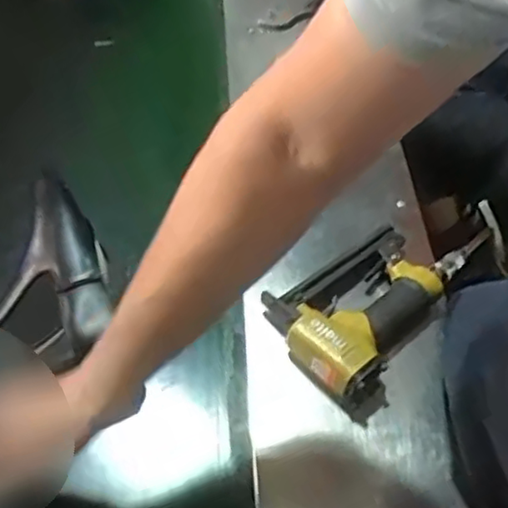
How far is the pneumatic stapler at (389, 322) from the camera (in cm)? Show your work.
Opposite edges: (488, 228), (361, 422)
Actual span ≈ 24.4 cm
Span in the image = √((488 - 361)² + (422 - 228)²) = 232 px
Focal length ≈ 640 px
Depth = focal length × actual span / span in the image = 640 × 24.4 / 232 = 67.3 cm
